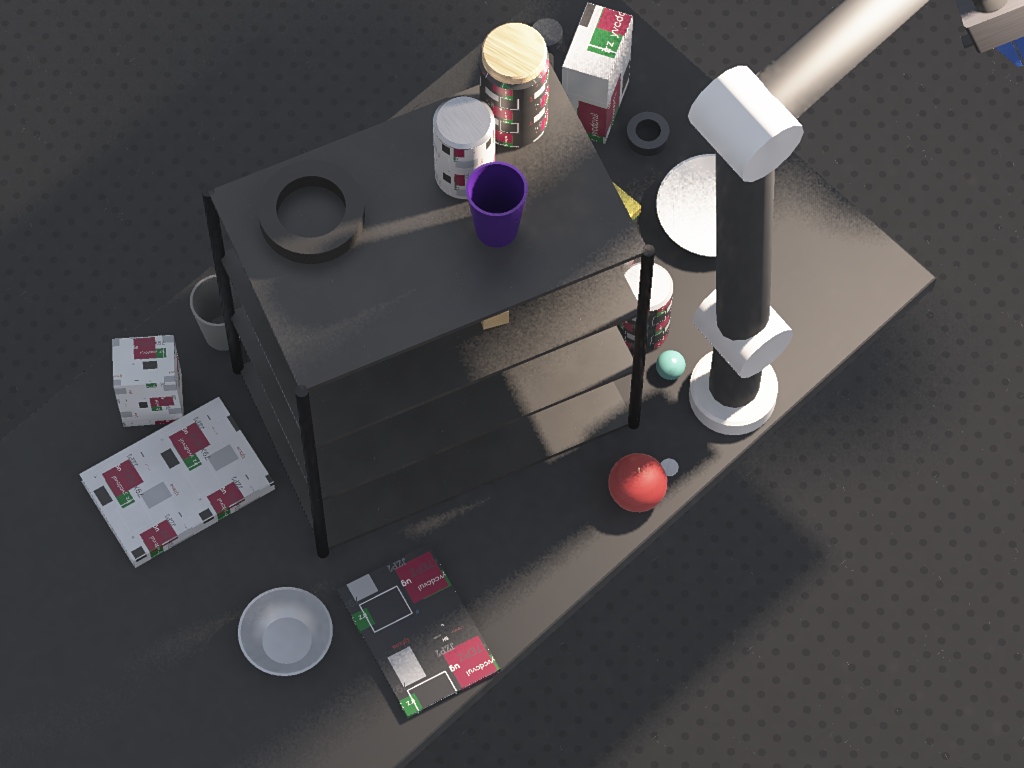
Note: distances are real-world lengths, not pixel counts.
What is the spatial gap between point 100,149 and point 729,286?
1.667m

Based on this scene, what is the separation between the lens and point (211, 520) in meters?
4.005

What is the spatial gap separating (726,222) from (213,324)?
741mm

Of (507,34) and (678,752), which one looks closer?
(507,34)

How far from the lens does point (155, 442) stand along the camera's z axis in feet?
13.243

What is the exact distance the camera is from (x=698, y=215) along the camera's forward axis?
13.738ft

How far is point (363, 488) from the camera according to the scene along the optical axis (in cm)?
402.7

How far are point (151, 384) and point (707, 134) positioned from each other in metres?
0.873

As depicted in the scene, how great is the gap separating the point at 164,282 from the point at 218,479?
1.072 m

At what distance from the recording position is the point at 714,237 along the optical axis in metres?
4.174

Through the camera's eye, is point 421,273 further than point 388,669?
No

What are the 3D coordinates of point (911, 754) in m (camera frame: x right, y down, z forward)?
(0.563, 0.523, 4.732)

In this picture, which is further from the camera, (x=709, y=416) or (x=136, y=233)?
(x=136, y=233)

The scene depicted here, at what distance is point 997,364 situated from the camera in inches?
196.33

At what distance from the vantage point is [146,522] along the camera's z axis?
3.993 m

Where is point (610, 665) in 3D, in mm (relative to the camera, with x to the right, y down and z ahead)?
(141, 402, 4787)

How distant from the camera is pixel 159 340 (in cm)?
398.8

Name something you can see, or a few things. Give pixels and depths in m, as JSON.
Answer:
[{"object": "can", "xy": [461, 141], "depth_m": 3.569}, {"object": "cap", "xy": [550, 33], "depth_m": 4.280}]
